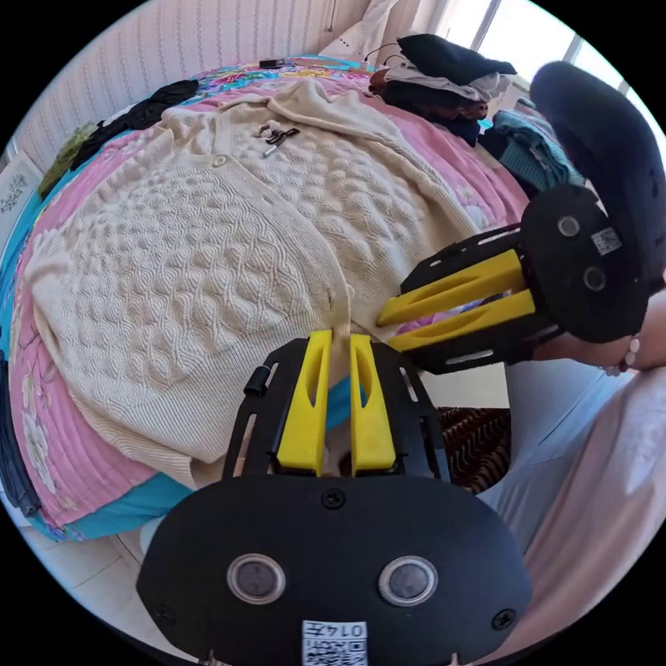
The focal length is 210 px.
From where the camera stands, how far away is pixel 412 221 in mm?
213

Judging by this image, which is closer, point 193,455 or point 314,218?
point 193,455

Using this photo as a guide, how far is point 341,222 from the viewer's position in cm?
19.7

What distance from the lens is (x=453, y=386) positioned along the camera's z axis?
0.858 meters

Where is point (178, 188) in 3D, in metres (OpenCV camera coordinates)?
(-0.210, -0.192, 0.204)

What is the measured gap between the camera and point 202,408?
15.6cm

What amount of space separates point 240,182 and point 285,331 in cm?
20.3

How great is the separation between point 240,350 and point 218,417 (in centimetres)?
6.1

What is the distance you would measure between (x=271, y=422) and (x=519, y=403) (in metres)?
0.356

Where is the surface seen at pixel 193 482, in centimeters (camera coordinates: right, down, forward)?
(-12.1, 12.8, 13.4)

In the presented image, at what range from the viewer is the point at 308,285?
18.4 cm

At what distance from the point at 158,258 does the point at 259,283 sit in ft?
0.415

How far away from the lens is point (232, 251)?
0.179 m

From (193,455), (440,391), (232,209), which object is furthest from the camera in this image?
(440,391)

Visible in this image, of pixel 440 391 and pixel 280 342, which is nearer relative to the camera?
pixel 280 342

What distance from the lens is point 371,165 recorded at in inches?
9.12

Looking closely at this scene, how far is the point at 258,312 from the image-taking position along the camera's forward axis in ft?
0.567

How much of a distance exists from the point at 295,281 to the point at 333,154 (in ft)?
0.708

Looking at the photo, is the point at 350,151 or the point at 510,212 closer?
the point at 350,151

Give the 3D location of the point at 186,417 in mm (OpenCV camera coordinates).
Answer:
(-124, 71, 148)

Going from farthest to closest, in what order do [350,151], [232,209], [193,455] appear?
[350,151]
[232,209]
[193,455]

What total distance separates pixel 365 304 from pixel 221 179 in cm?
24.7

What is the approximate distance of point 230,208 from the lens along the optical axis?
0.197m
